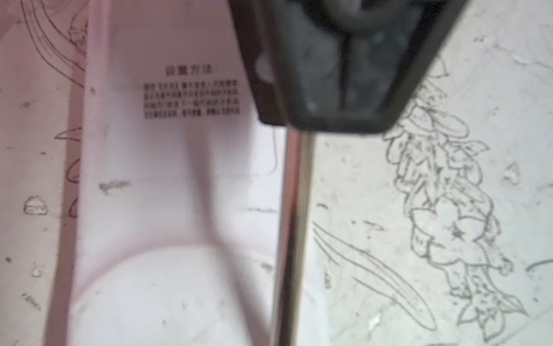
* **estimated 3D distance, the point at [207, 243] to the point at [105, 35]:** 5.9 cm.
* **depth of the point at [551, 148]:** 13.9 cm.
* **the point at [26, 162] distance from the point at [551, 148]:** 14.9 cm.
* **greater camera distance (the point at [353, 191], the point at [207, 243]):** The point at [353, 191].
* **camera-to-point at [552, 312] distance:** 12.0 cm.
* **the point at [26, 162] depth value:** 11.2 cm.
* **depth at the point at [405, 337]:** 11.1 cm.
* **the point at [105, 35] distance to camera:** 11.0 cm.
